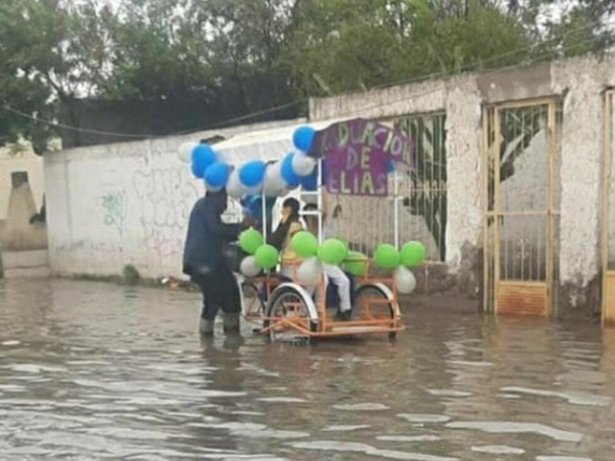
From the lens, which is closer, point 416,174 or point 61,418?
point 61,418

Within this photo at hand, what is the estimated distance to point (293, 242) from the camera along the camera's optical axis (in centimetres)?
1083

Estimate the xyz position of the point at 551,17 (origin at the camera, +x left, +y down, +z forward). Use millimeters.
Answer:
(-5609, -4888, 24497)

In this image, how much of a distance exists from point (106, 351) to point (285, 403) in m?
3.56

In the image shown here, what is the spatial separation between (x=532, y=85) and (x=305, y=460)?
324 inches

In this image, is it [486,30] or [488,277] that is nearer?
[488,277]

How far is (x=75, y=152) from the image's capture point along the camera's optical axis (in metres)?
23.0

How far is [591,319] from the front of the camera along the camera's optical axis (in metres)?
12.9

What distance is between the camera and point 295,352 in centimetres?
1080

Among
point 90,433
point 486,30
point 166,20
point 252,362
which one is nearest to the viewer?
point 90,433

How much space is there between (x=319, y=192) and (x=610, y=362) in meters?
3.40

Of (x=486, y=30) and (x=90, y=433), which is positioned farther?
(x=486, y=30)

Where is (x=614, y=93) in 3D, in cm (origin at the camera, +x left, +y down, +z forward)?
(-365, -163, 1269)

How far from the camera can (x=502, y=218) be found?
13986 millimetres

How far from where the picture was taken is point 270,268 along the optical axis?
37.7ft

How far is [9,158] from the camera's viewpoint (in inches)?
1211

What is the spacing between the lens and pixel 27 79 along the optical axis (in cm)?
2456

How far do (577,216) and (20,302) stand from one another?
9.36m

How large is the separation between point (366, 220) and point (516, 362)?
615 cm

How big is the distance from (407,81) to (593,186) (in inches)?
290

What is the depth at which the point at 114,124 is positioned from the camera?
2669 centimetres

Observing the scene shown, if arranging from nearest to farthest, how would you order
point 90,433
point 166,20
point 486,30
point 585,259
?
point 90,433 → point 585,259 → point 486,30 → point 166,20

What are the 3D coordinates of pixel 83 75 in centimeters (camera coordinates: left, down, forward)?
(531, -367, 2502)
